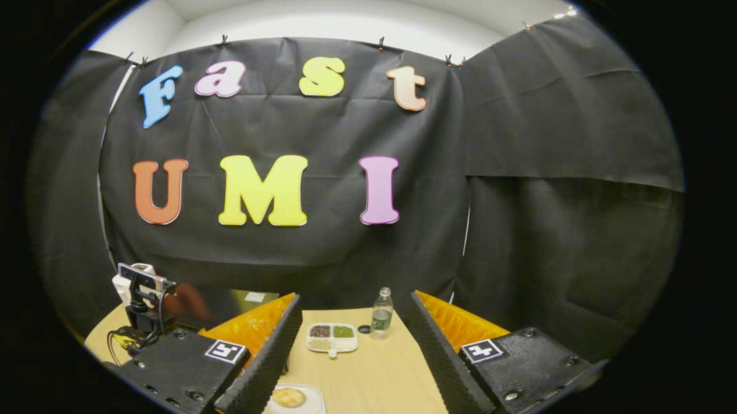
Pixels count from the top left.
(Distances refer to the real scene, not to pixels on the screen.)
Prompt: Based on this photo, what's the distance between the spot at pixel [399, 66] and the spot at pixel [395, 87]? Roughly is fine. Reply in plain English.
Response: Roughly 174 millimeters.

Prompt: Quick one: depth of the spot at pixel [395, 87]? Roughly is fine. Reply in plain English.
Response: It's roughly 881 millimeters from the lens.

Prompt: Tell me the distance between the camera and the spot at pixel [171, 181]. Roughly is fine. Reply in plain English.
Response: It's roughly 612 millimeters from the lens.

